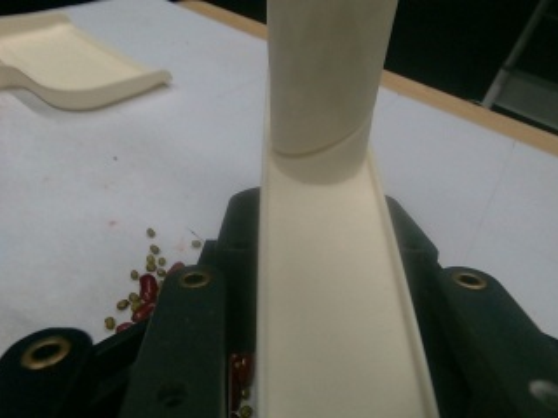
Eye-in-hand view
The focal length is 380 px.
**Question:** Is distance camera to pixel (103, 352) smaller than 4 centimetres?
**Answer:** No

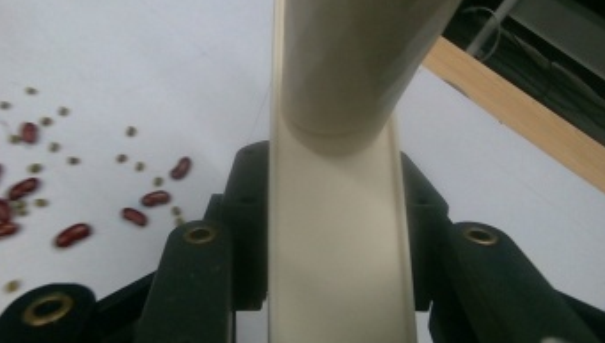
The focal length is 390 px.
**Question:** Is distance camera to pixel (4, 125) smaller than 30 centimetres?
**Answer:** Yes

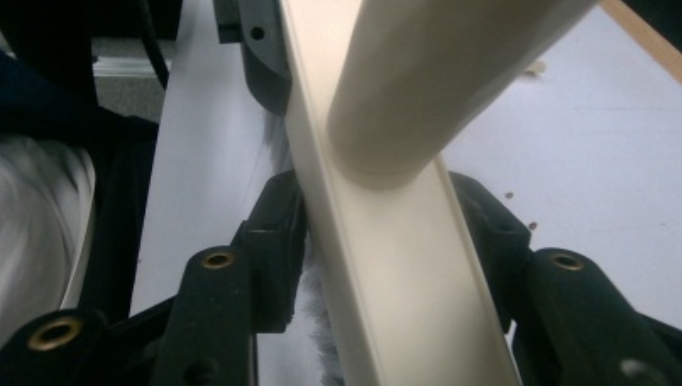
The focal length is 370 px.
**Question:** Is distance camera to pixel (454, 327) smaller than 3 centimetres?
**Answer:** No

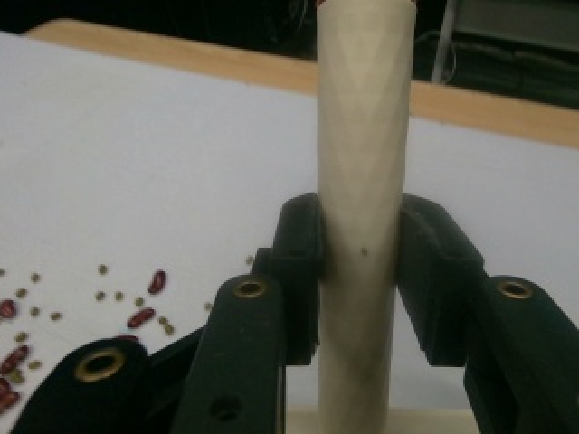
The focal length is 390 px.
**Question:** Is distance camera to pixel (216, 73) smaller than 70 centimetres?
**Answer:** Yes

